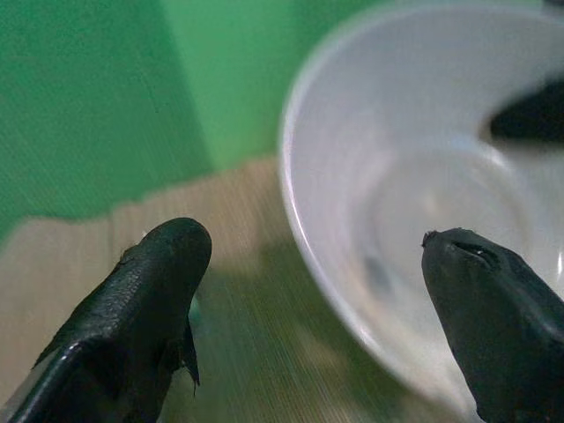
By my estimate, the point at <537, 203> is 17.1 centimetres from the camera.
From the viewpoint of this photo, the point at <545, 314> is 6.2 centimetres away.
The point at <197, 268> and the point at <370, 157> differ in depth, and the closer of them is the point at <197, 268>.
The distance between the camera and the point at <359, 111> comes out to 17.6 centimetres.
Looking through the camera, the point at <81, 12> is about 18.9 centimetres away.
